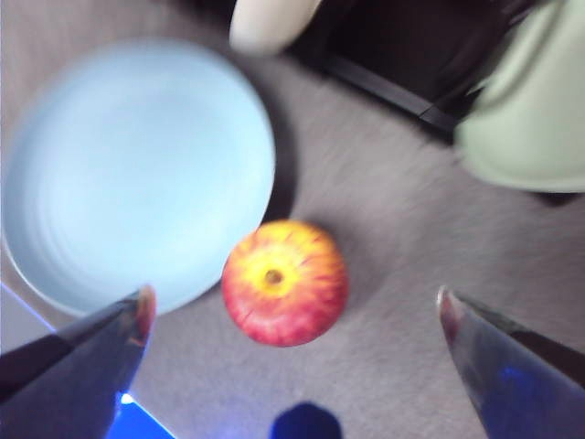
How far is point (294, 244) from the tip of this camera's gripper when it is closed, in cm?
9.4

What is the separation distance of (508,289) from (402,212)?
0.260 ft

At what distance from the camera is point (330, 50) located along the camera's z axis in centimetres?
28.5

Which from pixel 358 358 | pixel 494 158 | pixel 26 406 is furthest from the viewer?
pixel 358 358

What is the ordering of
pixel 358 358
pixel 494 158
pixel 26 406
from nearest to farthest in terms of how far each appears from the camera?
pixel 26 406
pixel 494 158
pixel 358 358

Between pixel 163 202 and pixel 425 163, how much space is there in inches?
7.38

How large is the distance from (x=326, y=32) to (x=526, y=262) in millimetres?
193

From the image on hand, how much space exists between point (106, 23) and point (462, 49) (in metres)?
0.286

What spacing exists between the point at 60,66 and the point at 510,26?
1.122 ft

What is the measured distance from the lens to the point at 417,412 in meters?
0.248

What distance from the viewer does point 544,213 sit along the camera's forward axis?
263 mm

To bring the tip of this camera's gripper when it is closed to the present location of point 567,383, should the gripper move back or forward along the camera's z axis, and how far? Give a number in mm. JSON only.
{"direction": "back", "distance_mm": 61}

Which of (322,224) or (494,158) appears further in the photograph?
(322,224)

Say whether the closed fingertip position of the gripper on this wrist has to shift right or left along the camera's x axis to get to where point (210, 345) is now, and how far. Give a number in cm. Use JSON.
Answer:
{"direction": "left", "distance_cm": 6.0}

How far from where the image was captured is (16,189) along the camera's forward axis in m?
0.302

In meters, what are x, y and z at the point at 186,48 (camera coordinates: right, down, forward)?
(-0.091, -0.136, 0.331)

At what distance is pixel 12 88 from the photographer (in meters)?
0.345

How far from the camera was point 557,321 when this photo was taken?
0.248 m

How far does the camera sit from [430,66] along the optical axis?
29.3 cm

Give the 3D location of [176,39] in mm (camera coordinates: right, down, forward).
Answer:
(-99, -144, 334)

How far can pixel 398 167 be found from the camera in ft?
0.930

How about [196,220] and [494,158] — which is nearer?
[494,158]

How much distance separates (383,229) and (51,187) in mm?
246

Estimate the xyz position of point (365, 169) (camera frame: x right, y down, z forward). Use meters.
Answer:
(0.046, -0.034, 0.287)

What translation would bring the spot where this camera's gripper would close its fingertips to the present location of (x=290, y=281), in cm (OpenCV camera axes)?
(-0.6, 0.3, 9.0)

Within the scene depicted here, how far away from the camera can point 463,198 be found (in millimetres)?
273

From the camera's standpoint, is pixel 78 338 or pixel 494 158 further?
pixel 494 158
